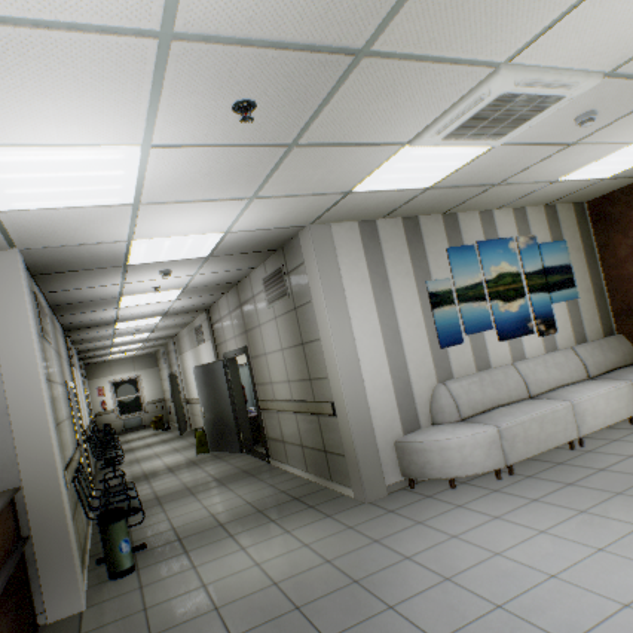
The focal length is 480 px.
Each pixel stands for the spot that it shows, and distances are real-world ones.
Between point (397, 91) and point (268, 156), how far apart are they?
40.8 inches

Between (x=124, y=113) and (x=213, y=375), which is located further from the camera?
(x=213, y=375)

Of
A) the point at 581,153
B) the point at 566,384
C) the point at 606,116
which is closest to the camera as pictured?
the point at 606,116

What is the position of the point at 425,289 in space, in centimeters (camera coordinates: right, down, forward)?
(142, -35, 622)

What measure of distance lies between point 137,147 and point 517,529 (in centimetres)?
412

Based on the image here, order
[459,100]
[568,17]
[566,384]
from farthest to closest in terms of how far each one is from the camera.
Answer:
[566,384] > [459,100] > [568,17]

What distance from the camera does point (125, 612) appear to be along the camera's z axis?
3.90 metres

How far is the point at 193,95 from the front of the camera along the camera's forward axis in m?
2.58

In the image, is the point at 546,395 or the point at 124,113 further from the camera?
the point at 546,395

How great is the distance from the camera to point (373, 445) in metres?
5.53

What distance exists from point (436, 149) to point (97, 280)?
4.43 meters

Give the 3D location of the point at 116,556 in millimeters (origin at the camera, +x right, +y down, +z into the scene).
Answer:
(-2007, 2415, 4683)

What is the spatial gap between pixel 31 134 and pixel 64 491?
3158mm

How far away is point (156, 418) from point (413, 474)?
15587 millimetres

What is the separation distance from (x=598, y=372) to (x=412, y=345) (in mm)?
3064

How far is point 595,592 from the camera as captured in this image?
9.52 feet

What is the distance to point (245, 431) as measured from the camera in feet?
33.1

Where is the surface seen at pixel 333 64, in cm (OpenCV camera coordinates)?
(9, -133, 258)

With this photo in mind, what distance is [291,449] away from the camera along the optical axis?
24.4ft

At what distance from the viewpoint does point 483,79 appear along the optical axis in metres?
3.08

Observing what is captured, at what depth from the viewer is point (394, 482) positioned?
18.4 ft

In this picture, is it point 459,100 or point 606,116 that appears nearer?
point 459,100

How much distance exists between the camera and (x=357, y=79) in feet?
9.08
